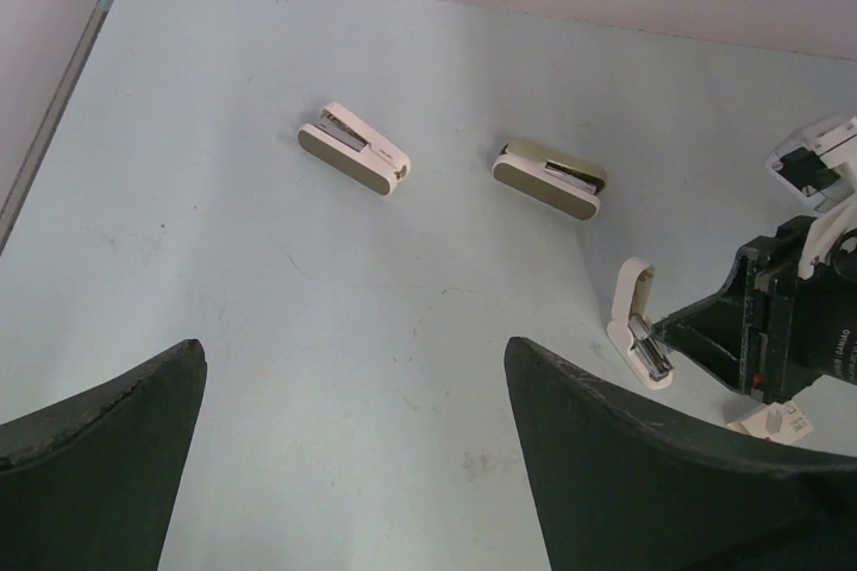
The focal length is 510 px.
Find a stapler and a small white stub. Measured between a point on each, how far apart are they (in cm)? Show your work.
Stapler: pixel (339, 139), depth ≈ 47.1 cm
Small white stub: pixel (774, 422), depth ≈ 40.2 cm
Difference across the image ≈ 42.5 cm
Depth difference = 47.1 - 40.2 = 6.9 cm
Straight-line distance = √(difference across the image² + depth difference²) = √(42.5² + 6.9²) = 43.1 cm
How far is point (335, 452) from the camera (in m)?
0.374
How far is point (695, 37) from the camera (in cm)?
64.0
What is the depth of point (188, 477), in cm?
35.6
